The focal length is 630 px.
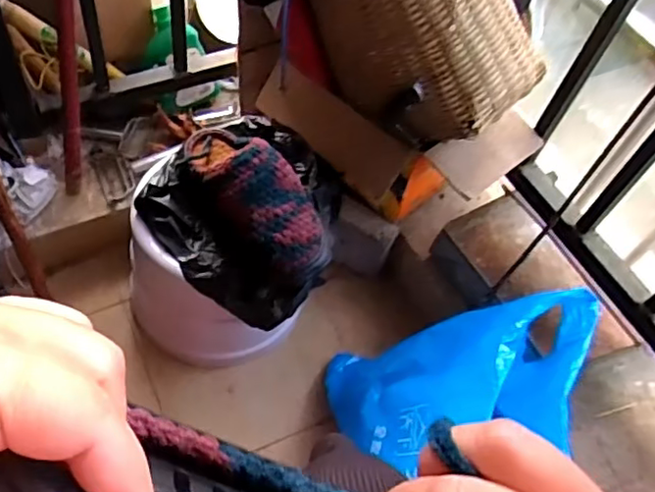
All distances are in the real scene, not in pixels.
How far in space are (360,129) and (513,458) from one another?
2.596 ft

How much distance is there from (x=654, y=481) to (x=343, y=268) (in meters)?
0.52

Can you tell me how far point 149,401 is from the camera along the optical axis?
0.94m

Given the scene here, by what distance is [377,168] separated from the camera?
927 millimetres

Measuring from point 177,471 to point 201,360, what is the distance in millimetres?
804

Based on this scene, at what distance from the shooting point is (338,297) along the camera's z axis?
3.646ft

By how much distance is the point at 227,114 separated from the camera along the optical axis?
1135 millimetres

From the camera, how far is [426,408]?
2.480ft

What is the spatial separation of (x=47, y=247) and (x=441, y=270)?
2.075ft

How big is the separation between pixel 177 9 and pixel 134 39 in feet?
0.57

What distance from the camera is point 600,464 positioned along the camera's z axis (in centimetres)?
91.9

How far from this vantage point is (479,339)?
79.1 centimetres

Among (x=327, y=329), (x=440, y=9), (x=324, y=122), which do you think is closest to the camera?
(x=440, y=9)

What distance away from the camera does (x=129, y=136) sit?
107.3 centimetres

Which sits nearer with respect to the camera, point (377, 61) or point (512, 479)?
point (512, 479)

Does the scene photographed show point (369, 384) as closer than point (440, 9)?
No

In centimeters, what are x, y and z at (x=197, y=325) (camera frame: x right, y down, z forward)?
(-21.4, 13.1, 101.4)

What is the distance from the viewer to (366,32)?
0.81m

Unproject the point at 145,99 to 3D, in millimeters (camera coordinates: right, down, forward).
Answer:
(-321, -258, 1073)

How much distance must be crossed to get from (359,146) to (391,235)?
7.24 inches

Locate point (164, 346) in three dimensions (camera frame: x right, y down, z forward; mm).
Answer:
(-274, 168, 1026)

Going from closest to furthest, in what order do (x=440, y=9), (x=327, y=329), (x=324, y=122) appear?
(x=440, y=9)
(x=324, y=122)
(x=327, y=329)

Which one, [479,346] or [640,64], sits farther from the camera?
[640,64]
